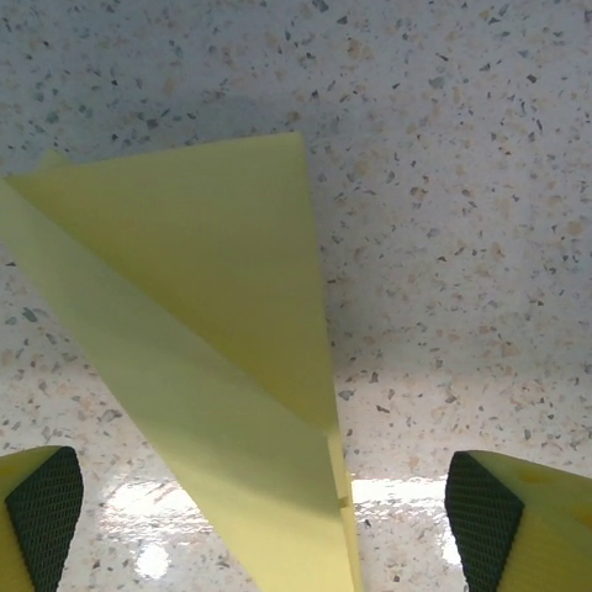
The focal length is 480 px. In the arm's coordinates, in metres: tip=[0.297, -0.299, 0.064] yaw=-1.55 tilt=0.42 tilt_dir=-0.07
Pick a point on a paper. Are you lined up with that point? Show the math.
Paper: at (173, 259)
Where the gripper would land: (256, 399)
Error right in the picture ~ -0.024 m
Error up in the picture ~ 0.043 m
Picture right, in the arm's axes = (cos(yaw), sin(yaw)) = (cos(-1.55), sin(-1.55)) = (0.021, -1.000)
Picture up, in the arm's axes = (-sin(yaw), cos(yaw)) = (1.000, 0.021)
Move = error right * picture right + error up * picture up = -0.024 * (0.021, -1.000) + 0.043 * (1.000, 0.021) = (0.042, 0.025) m
Goal = tip + move = (0.297, -0.299) + (0.042, 0.025) = (0.339, -0.274) m
Length of the move = sqrt(0.042**2 + 0.025**2) = 0.049 m
Lined up (within 0.02 m)? 0.049 >= 0.02, so no
